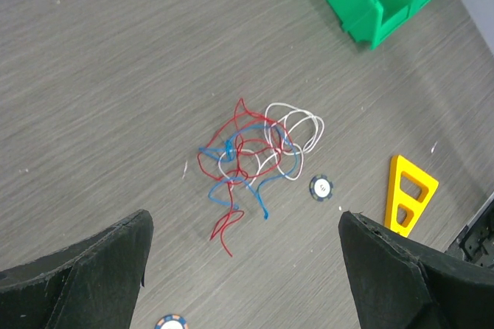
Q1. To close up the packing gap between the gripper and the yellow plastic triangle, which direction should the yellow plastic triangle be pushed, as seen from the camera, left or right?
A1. Left

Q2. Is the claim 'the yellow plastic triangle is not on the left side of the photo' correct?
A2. Yes

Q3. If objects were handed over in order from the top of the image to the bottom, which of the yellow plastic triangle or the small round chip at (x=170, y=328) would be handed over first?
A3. The yellow plastic triangle

